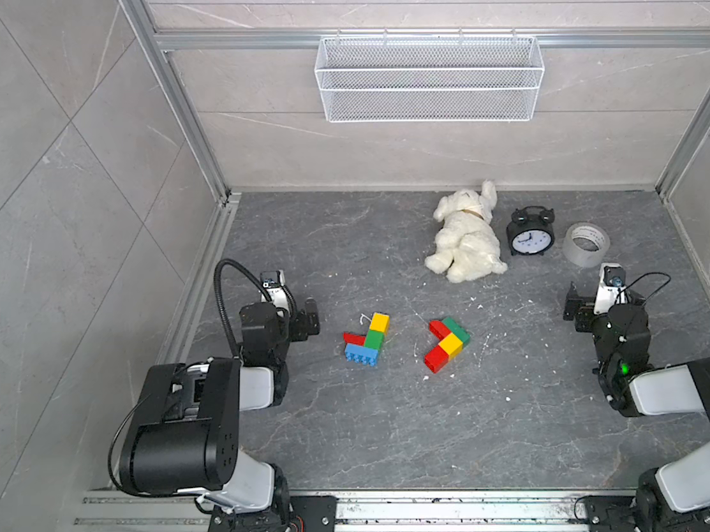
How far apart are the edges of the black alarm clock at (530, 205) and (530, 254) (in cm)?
12.2
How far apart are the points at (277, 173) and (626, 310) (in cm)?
91.0
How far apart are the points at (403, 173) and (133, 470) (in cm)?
90.5
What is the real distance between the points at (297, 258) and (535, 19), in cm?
72.8
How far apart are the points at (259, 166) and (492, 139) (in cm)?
60.3
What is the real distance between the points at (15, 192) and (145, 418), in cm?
41.5
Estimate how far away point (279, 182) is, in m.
1.260
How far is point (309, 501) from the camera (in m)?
0.768
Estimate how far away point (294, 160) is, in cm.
120.8
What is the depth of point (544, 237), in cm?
105.6
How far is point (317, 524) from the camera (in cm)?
74.8
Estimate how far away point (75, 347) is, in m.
0.765
